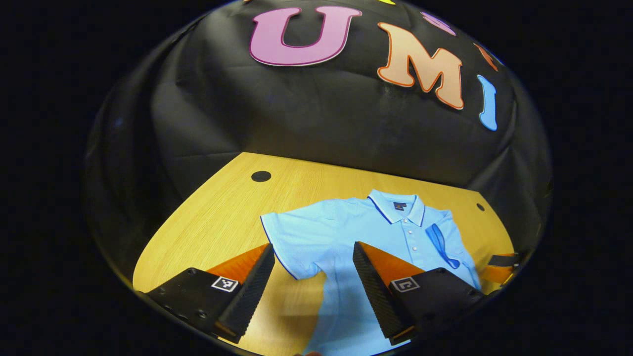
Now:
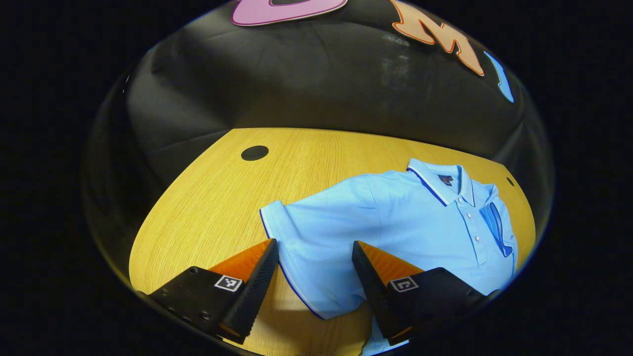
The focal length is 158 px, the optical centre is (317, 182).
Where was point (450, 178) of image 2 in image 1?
[404, 204]
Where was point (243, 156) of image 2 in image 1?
[252, 178]
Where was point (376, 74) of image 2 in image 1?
[357, 120]
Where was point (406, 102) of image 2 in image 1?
[380, 142]
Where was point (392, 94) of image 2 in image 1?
[369, 136]
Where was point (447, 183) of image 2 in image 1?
[400, 208]
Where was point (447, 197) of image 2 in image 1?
[394, 218]
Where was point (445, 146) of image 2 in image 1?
[415, 176]
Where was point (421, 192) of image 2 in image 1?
[372, 213]
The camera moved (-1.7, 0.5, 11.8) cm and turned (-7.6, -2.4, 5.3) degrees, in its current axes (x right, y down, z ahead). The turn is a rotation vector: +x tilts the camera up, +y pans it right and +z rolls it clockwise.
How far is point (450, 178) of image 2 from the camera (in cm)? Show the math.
In image 1: (404, 204)
Lens distortion: too large to triangulate
Depth by eye ≈ 23.7 cm
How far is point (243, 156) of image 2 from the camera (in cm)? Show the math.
In image 1: (252, 178)
Lens distortion: too large to triangulate
Depth by eye ≈ 26.2 cm
